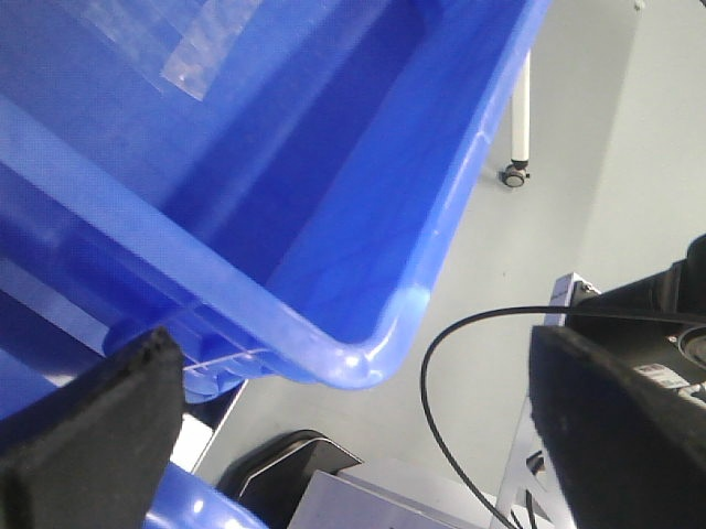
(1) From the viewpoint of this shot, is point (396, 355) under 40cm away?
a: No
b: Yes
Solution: b
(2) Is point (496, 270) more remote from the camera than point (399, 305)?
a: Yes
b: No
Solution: a
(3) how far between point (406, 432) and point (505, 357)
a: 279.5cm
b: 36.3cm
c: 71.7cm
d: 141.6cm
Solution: b
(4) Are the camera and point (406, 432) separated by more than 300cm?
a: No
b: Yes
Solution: a
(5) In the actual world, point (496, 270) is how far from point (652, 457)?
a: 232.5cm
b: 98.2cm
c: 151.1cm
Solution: c
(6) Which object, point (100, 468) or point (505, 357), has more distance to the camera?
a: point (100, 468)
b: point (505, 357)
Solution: b
